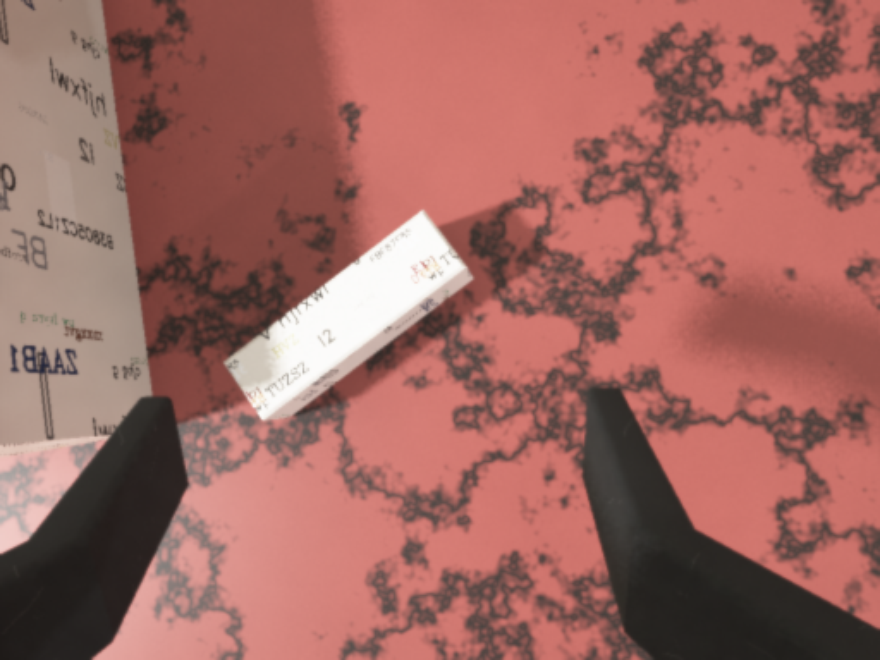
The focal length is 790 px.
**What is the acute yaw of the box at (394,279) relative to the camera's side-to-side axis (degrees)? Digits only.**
36

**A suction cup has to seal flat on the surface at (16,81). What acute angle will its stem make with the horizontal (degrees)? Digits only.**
0

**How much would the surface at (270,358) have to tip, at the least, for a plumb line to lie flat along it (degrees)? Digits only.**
90

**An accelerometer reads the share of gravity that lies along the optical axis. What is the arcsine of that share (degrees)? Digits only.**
81

